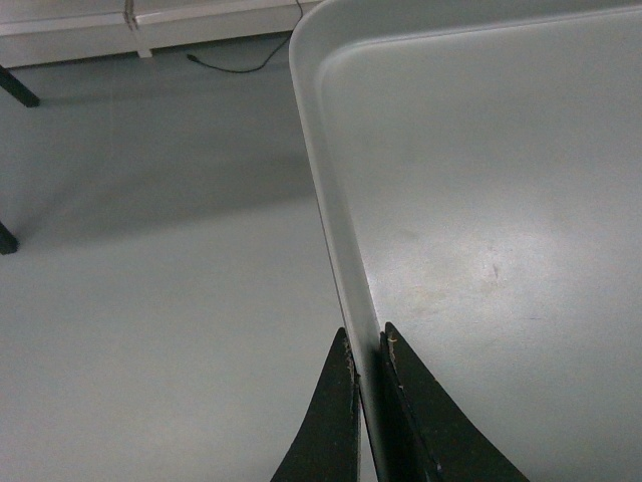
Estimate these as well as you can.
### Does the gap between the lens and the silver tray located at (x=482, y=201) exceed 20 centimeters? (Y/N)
N.

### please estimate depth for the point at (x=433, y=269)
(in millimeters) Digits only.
107

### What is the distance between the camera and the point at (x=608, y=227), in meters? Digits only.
0.114

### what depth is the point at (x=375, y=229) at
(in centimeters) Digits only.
11.6

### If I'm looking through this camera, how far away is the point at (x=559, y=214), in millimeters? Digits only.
115

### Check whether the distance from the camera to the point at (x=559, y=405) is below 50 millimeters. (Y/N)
N.

